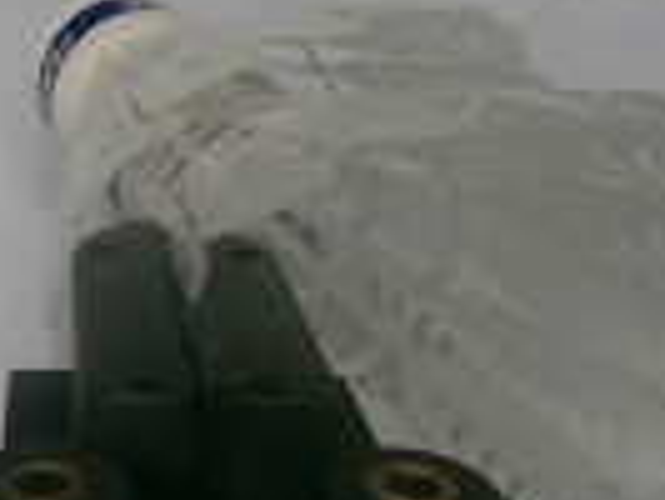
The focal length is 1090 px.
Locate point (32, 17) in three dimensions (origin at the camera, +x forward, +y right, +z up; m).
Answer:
(0.189, -0.053, 0.042)

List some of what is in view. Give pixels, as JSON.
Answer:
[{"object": "shuttlecock", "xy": [372, 162]}]

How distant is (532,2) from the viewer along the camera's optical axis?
0.178 m

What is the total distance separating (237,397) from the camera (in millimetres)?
79

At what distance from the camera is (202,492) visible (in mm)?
82

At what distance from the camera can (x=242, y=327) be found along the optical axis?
0.296ft

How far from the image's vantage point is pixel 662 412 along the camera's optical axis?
0.403 ft

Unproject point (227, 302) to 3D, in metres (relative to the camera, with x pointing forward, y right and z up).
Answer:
(0.095, -0.009, -0.005)

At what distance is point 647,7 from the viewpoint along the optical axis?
175 millimetres

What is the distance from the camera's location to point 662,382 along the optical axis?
12.4cm

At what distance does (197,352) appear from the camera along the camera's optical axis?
8.9 centimetres
